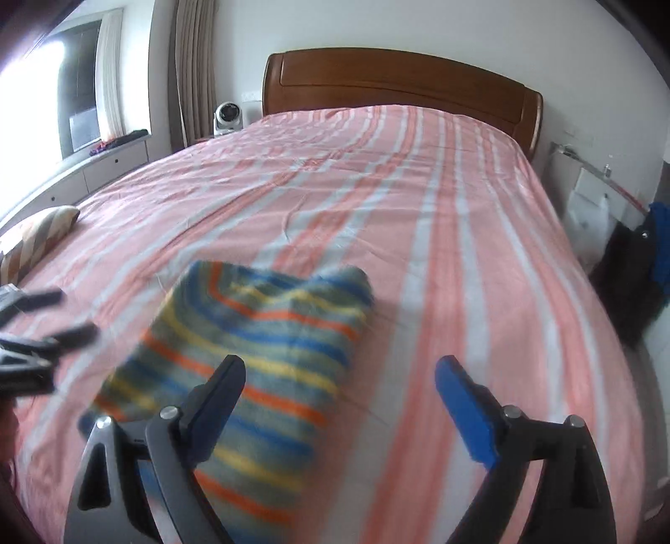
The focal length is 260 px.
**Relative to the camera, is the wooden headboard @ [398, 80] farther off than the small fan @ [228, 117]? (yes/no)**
no

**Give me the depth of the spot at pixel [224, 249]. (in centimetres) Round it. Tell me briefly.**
The z-distance from the camera to the spot at pixel [224, 249] is 33 cm.

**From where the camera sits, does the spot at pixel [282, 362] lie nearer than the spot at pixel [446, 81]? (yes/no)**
yes

